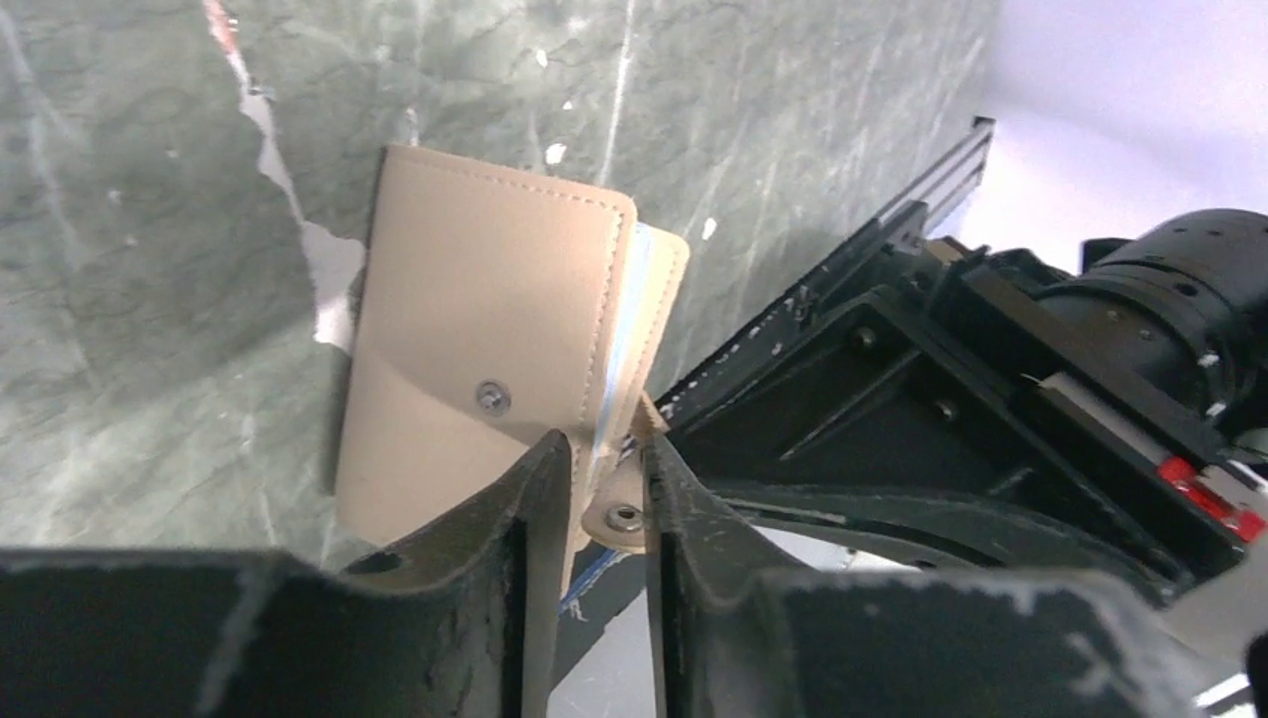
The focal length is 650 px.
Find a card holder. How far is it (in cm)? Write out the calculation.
Position in the image: (480, 331)
Edge pixels: (352, 336), (637, 398)
Apparent size = √((637 - 352)² + (398 - 336)²) = 292 px
Real size ≈ 7.8 cm
Depth = focal length × real size / apparent size = 650 × 7.8 / 292 = 17.4 cm
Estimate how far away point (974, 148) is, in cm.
61.8
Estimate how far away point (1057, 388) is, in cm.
15.3
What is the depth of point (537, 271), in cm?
15.2
